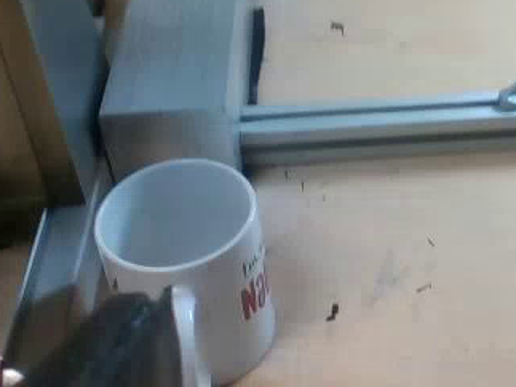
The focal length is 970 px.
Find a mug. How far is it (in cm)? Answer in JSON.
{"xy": [178, 250], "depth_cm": 55.3}
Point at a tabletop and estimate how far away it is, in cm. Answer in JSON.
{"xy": [457, 266], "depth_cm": 59.0}
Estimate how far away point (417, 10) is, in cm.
81.9
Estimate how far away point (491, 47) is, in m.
0.771
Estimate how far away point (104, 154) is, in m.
0.605
